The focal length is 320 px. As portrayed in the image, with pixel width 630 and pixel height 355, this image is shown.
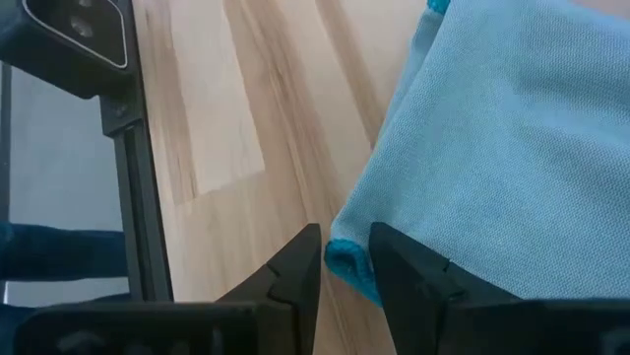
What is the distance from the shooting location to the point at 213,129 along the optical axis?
0.14m

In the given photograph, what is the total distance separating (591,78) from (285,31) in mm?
110

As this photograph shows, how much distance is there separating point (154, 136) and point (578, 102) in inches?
6.44

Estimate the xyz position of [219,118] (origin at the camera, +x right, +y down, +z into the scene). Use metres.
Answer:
(-0.042, -0.026, 0.137)

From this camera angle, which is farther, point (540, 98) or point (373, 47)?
point (373, 47)

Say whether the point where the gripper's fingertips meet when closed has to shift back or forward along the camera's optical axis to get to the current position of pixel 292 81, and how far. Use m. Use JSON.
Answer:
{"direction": "forward", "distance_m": 0.021}

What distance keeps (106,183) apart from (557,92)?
144.6cm

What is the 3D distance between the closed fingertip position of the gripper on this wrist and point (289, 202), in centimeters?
2.5

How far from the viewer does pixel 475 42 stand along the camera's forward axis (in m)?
0.11

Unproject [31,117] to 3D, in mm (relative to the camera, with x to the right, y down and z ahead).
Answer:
(-1311, -281, 1453)

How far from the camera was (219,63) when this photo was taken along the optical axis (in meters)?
0.14

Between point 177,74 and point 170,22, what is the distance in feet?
0.10

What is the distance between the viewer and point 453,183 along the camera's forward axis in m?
0.11

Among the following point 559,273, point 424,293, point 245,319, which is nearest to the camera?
point 245,319

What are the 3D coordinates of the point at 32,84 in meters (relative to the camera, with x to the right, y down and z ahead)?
(-1.354, -0.451, 1.506)

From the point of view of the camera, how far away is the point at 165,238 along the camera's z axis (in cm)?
13.2

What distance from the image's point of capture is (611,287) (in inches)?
3.44

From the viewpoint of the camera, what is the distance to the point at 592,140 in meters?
0.10

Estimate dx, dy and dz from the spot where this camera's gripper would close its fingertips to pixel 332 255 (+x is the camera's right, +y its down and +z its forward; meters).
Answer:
(-0.005, 0.007, -0.002)

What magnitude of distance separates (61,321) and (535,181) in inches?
4.58

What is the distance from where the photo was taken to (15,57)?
13.5 centimetres

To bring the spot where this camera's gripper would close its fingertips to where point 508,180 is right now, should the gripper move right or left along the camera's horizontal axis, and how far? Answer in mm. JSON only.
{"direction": "right", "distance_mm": 50}

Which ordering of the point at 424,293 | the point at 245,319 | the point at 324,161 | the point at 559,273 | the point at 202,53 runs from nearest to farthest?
the point at 245,319 < the point at 424,293 < the point at 559,273 < the point at 324,161 < the point at 202,53

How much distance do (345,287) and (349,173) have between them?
1.57 inches

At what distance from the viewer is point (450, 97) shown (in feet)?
0.36

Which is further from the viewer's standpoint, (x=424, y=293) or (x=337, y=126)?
(x=337, y=126)

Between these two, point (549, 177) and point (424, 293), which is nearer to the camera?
point (424, 293)
